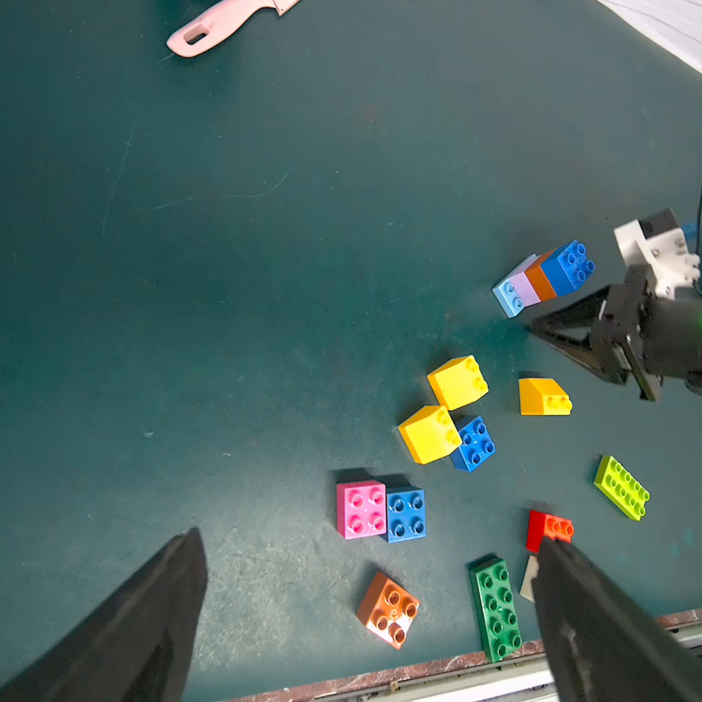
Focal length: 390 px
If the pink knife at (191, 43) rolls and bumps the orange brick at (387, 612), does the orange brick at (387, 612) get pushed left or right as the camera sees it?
Right.
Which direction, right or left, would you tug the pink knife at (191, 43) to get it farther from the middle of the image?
Left.
